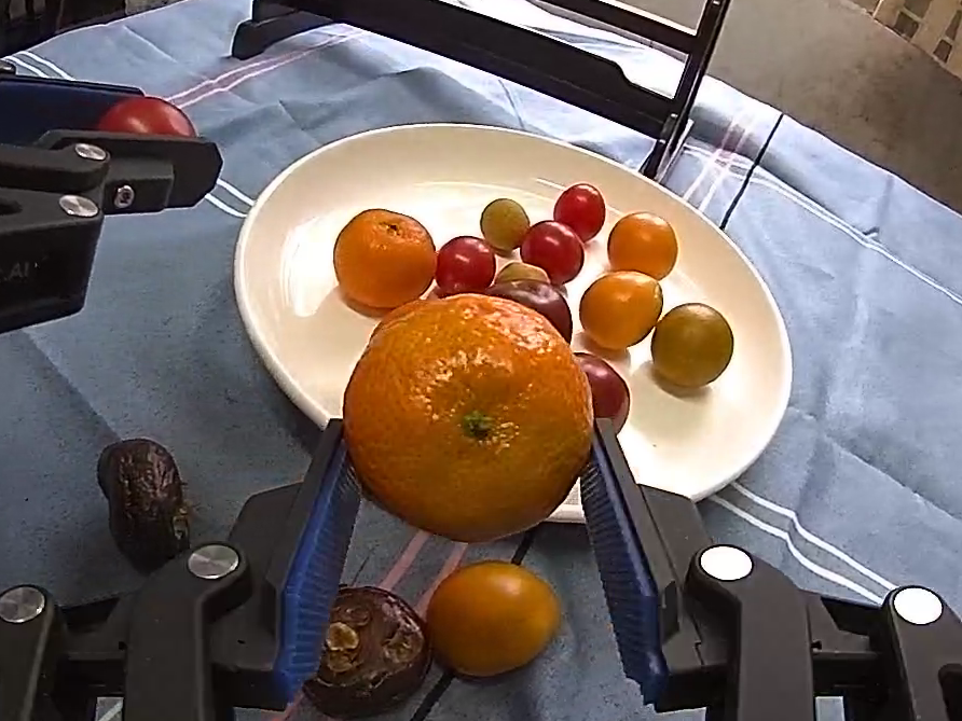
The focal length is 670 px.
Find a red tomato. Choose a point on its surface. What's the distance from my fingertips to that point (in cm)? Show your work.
Where the fingertips would meet: at (477, 452), depth ≈ 12.9 cm
Red tomato: at (554, 248), depth ≈ 31.8 cm
Ahead = object depth - fingertip depth = 31.8 - 12.9 = 18.9 cm
Right of the fingertips ≈ 3.9 cm
Down from the fingertips ≈ -4.7 cm
Distance = sqrt(ahead^2 + right^2 + down^2) = sqrt(18.9^2 + 3.9^2 + (-4.7)^2) = 19.9 cm
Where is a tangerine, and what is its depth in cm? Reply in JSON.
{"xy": [465, 403], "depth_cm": 10.1}
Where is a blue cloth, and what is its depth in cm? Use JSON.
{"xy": [950, 447], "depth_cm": 29.3}
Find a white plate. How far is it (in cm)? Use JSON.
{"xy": [686, 442], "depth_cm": 26.2}
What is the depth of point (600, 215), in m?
0.352
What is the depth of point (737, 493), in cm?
25.3
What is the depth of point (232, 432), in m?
0.236
